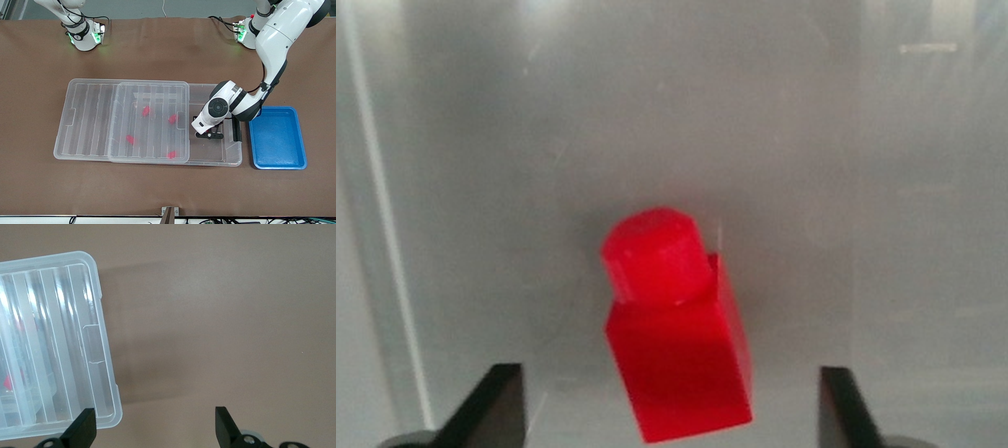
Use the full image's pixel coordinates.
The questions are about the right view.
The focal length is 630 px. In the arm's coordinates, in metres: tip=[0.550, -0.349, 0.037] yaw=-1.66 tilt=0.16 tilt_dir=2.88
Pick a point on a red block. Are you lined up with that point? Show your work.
Red block: at (672, 341)
Where the gripper would land: (670, 415)
Offset right in the picture ≈ 0.002 m
Offset up in the picture ≈ 0.023 m
Picture right, in the arm's axes = (cos(yaw), sin(yaw)) = (cos(-1.66), sin(-1.66)) = (-0.089, -0.996)
Picture up, in the arm's axes = (-sin(yaw), cos(yaw)) = (0.996, -0.089)
Move = offset right × picture right + offset up × picture up = 0.002 × (-0.089, -0.996) + 0.023 × (0.996, -0.089) = (0.023, -0.004) m
Target = tip + move = (0.550, -0.349) + (0.023, -0.004) = (0.573, -0.353) m
Length of the move = √(0.023² + (-0.004)²) = 0.023 m
Lined up (within 0.02 m)? 0.023 ≥ 0.02, so no
